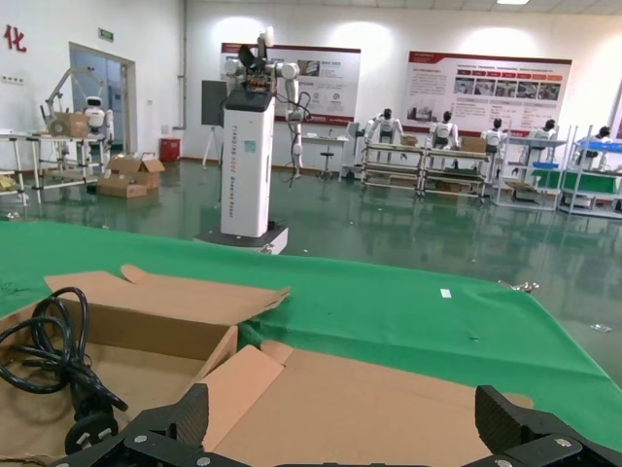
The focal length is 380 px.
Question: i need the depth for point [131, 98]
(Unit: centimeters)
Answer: The depth is 610.2 centimeters.

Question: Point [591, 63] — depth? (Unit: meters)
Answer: About 5.947 meters.

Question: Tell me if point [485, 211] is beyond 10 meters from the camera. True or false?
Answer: false

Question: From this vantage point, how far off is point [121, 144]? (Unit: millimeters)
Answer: I'd estimate 6212 millimeters.

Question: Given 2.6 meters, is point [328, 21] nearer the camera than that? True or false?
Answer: false

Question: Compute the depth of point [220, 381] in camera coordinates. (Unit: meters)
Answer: Approximately 0.351 meters.

